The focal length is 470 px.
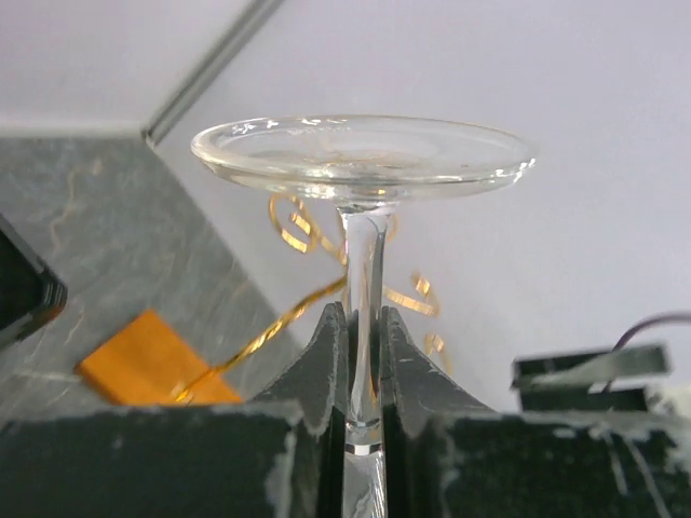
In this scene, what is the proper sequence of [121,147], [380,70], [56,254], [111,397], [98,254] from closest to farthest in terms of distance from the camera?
[111,397] → [56,254] → [98,254] → [380,70] → [121,147]

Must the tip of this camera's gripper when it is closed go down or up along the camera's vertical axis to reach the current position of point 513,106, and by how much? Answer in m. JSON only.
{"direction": "up", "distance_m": 0.238}

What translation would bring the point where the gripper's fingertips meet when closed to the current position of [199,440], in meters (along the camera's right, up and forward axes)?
(-0.018, 0.006, -0.116)

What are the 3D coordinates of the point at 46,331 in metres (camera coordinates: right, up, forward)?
(-0.326, -0.080, 0.529)

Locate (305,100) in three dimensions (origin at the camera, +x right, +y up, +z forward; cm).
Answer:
(-6.5, 26.0, 77.3)

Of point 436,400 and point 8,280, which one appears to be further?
point 8,280

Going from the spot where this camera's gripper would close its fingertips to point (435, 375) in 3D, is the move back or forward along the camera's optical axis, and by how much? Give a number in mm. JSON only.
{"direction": "back", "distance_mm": 58}

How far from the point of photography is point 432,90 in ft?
2.266

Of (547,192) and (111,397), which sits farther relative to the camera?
(547,192)

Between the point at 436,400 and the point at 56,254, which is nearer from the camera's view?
the point at 436,400

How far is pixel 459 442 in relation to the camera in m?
0.032

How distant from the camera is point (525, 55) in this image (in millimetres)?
631

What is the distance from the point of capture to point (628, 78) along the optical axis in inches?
23.19

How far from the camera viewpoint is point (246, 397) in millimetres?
679

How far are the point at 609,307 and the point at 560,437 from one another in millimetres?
738

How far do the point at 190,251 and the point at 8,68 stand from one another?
32.4 centimetres

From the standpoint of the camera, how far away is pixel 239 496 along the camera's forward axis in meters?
0.030

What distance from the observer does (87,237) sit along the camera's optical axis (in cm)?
63.8

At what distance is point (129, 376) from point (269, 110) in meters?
0.477

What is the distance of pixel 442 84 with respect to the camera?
683mm

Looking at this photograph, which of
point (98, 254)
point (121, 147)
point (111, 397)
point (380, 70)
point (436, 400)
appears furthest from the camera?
point (121, 147)

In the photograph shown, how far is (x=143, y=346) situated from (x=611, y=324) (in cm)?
64.7

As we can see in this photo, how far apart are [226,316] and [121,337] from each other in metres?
0.192

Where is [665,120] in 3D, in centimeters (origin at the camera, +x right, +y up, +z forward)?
(42.2, 18.3, 58.4)

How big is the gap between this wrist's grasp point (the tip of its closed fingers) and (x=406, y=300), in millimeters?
643

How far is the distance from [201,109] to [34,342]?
495mm

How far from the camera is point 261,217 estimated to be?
849mm
